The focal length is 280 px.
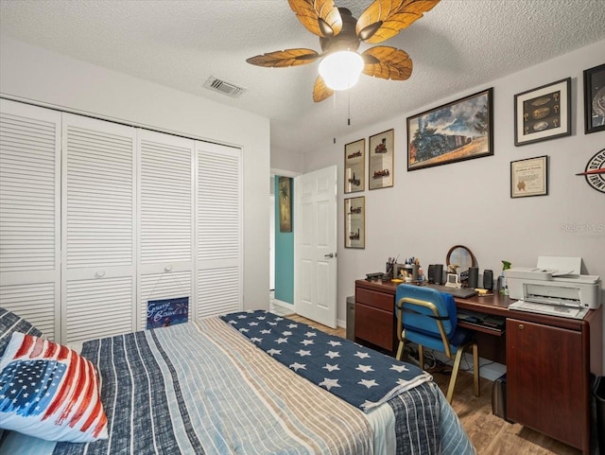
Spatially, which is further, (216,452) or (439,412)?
(439,412)

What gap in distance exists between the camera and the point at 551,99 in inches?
80.6

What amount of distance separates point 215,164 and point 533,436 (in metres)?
3.19

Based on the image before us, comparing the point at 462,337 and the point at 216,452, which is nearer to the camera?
the point at 216,452

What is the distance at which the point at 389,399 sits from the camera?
1.06 m

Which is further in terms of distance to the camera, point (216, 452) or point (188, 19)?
point (188, 19)

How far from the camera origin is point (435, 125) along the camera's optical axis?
271 centimetres

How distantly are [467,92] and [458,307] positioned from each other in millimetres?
1892

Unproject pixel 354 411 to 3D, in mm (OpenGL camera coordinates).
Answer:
(185, -650, -976)

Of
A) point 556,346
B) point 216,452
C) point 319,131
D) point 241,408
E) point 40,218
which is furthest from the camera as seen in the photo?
point 319,131

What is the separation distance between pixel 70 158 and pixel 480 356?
3698 mm

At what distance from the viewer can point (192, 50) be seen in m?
1.98

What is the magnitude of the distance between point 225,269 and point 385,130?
7.71 ft

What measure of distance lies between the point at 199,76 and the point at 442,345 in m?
2.83

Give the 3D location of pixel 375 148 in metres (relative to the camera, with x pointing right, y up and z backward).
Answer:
(0.87, 0.93, -3.29)

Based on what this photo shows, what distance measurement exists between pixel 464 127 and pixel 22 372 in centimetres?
321

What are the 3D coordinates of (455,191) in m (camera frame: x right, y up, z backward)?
(1.44, 0.34, -2.61)

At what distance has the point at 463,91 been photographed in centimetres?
251

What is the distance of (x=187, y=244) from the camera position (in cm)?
260

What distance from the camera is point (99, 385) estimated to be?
1.12 m

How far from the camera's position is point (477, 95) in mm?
2416

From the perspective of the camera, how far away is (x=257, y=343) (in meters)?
1.57

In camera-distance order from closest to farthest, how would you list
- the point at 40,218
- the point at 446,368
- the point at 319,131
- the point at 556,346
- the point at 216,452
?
the point at 216,452 < the point at 556,346 < the point at 40,218 < the point at 446,368 < the point at 319,131
